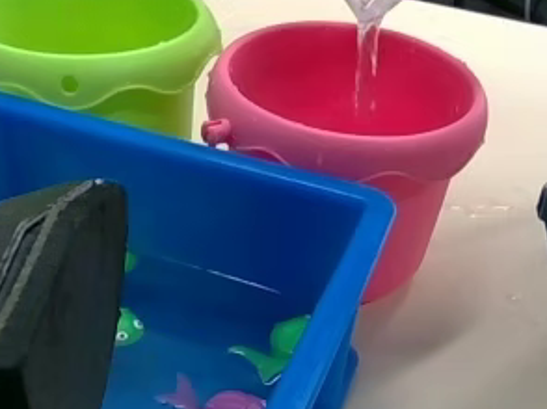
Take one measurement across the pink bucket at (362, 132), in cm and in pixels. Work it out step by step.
Actual size ~ 11.8 cm
Edges: (260, 30), (439, 208)
Apparent size = sqrt((439 - 260)**2 + (208 - 30)**2) = 252 px
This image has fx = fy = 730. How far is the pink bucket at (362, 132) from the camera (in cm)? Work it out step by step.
Depth = focal length * actual size / apparent size = 730 * 11.8 / 252 = 34.2 cm
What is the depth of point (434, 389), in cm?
28.9
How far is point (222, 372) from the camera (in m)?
0.275
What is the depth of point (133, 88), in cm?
29.8
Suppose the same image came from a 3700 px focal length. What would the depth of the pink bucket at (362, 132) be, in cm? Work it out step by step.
Depth = focal length * actual size / apparent size = 3700 * 11.8 / 252 = 173.3 cm
